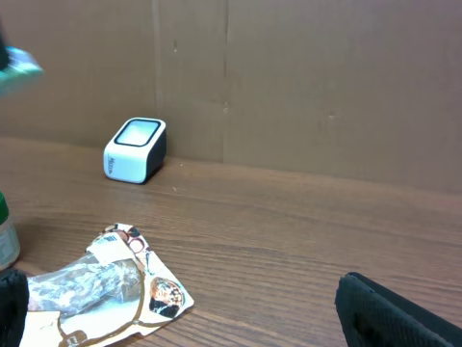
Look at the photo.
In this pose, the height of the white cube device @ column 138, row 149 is 8.7 centimetres.
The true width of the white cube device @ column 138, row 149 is 11.7 centimetres.
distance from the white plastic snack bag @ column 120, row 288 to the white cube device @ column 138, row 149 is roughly 29.4 centimetres
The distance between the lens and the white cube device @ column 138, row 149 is 55.9 centimetres.
